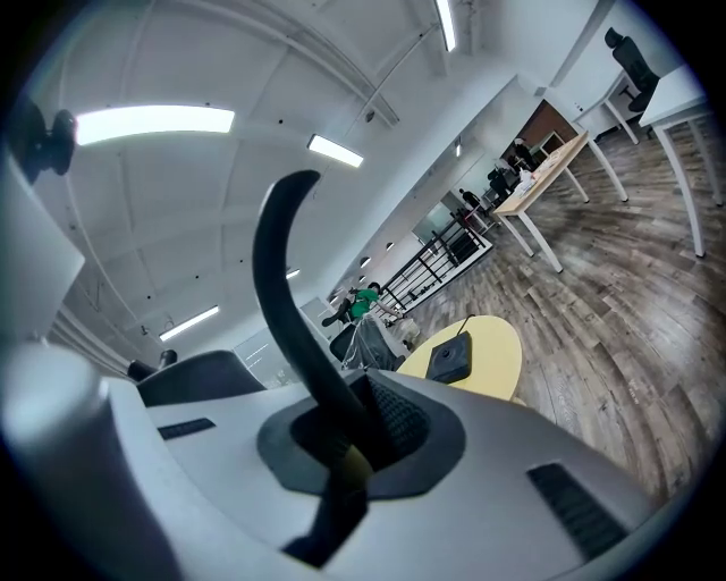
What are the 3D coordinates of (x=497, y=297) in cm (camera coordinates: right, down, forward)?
(158.6, 14.0, 173.6)

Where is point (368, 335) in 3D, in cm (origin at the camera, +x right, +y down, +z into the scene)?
(3.3, 39.2, 133.1)

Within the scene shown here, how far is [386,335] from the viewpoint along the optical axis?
130.0cm

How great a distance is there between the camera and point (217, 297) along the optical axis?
11.636 ft

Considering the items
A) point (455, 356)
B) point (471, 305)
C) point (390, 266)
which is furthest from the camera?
point (390, 266)

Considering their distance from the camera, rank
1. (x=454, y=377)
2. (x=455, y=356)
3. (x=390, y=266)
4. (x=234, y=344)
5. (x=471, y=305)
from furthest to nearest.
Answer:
(x=390, y=266), (x=234, y=344), (x=471, y=305), (x=455, y=356), (x=454, y=377)

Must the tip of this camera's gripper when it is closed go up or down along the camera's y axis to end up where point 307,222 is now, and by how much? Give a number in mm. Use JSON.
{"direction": "up", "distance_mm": 1672}

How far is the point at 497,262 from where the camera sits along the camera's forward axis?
2372 mm

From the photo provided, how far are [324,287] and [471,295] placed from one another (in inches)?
176.39

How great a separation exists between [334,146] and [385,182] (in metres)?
1.93

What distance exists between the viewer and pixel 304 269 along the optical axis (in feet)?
17.52

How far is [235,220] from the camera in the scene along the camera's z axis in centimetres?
259.9

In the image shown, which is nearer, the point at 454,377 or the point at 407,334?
the point at 454,377

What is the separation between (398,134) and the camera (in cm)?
294.2

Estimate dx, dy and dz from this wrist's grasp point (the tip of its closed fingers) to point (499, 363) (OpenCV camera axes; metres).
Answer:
(0.362, 0.150, 0.250)

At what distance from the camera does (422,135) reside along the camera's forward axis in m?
2.75

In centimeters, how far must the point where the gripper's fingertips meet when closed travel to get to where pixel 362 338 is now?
129.8

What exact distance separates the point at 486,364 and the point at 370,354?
1.01 metres

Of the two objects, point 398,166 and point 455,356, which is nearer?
point 455,356

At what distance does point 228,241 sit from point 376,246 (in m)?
4.27

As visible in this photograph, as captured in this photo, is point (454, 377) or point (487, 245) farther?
point (487, 245)

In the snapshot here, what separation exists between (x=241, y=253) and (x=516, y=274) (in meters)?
4.93

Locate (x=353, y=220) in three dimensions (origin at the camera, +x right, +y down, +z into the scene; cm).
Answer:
(-27.7, -170.5, 428.8)

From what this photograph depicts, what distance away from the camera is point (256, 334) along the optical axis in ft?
13.01

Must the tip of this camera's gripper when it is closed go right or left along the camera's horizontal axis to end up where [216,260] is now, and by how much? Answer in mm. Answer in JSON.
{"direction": "left", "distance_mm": 3039}

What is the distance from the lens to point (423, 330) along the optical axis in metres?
2.74

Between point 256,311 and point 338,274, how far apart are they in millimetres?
2628
